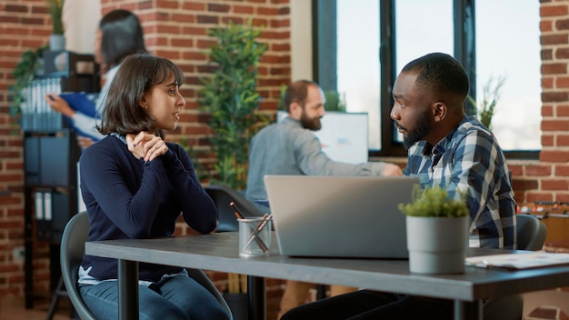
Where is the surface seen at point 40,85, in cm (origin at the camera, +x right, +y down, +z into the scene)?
(-157, -48, 614)

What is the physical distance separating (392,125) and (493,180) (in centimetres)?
353

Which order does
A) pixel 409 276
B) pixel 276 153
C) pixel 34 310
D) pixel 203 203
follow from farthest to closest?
1. pixel 34 310
2. pixel 276 153
3. pixel 203 203
4. pixel 409 276

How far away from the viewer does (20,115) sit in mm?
6504

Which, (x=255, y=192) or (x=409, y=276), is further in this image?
(x=255, y=192)

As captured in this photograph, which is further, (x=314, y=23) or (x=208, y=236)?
(x=314, y=23)

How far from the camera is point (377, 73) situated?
6.11 metres

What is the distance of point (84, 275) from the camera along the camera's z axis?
292 centimetres

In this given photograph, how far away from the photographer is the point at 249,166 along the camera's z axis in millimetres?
5504

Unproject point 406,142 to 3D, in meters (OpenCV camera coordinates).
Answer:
(0.35, -0.05, 2.71)

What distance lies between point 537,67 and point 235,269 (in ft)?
11.5

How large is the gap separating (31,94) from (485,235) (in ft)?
14.3

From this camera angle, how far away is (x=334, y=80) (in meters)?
6.36

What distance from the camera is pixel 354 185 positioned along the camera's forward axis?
6.81ft

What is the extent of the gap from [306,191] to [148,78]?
1.08 m

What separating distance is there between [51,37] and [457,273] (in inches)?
189

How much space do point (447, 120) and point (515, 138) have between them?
2.82m

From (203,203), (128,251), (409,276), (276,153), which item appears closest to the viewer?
(409,276)

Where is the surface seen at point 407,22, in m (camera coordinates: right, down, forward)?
(0.77, -0.86, 5.97)

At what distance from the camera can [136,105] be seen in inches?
119

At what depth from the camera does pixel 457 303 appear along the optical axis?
186 centimetres

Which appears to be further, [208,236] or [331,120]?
[331,120]

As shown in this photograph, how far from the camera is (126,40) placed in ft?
18.4
